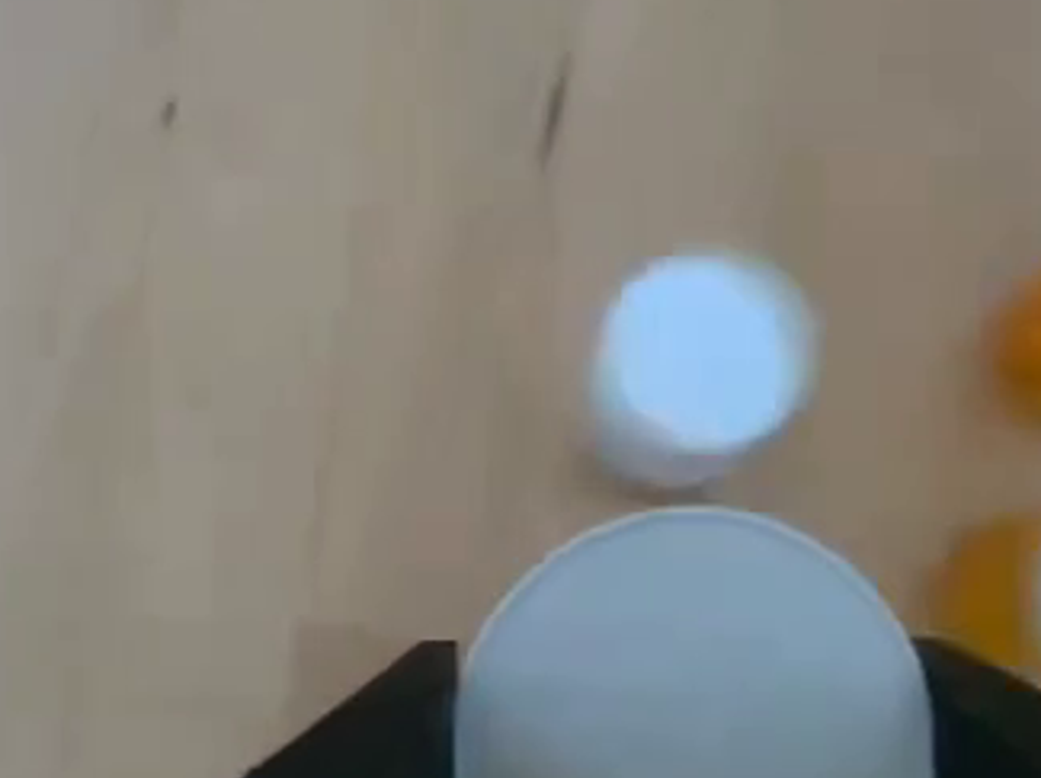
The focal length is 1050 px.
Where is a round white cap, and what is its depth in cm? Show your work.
Location: (693, 744)
Edge pixels: (456, 749), (933, 749)
Size in the image = 933 - 456 = 477 px
True size ≈ 4.2 cm
Depth = focal length × true size / size in the image = 1050 × 4.2 / 477 = 9.2 cm
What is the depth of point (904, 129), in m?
0.23
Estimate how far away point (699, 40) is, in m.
0.23
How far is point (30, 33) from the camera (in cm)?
22.9
